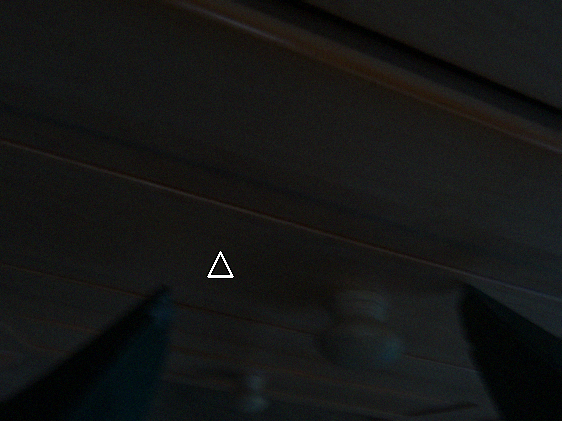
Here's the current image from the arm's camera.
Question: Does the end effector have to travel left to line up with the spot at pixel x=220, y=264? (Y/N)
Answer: Y

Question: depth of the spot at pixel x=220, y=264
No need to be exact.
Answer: 102mm

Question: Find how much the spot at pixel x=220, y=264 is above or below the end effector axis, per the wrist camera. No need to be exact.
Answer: up 6mm

